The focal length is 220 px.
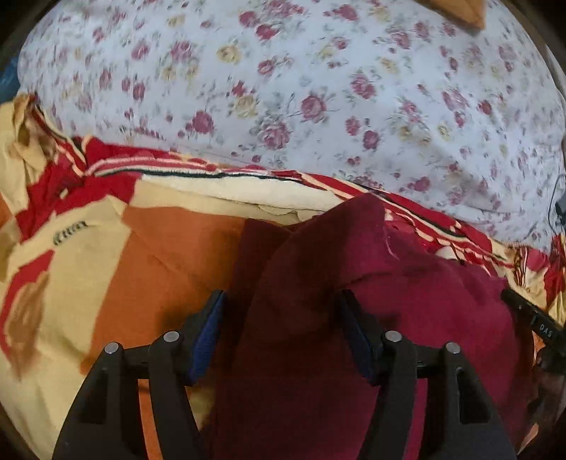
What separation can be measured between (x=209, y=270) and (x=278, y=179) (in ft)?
0.38

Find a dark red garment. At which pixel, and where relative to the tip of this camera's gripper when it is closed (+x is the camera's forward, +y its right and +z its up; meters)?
[406,301], offset (-0.004, 0.084, -0.009)

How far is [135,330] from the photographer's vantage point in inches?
4.05

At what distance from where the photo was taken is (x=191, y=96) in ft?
0.57

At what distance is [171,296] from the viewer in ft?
0.41

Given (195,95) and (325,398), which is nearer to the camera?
(325,398)

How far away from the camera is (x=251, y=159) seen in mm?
216

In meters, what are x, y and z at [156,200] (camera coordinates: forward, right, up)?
(0.175, -0.117, 0.034)

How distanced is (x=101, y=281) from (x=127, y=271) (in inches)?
0.94

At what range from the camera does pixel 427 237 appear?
0.22 m

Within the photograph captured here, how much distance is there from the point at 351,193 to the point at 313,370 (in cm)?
17.9

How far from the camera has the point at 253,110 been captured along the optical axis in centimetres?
18.6

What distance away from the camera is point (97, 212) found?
143mm

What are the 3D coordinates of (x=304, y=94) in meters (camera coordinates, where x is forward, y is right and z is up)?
(0.179, 0.020, 0.139)

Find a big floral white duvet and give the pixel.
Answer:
(318, 88)

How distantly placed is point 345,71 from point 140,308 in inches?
10.68

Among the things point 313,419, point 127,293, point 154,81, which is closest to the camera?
point 313,419

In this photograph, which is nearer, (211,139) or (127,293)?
(127,293)

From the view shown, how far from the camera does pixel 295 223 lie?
0.19m
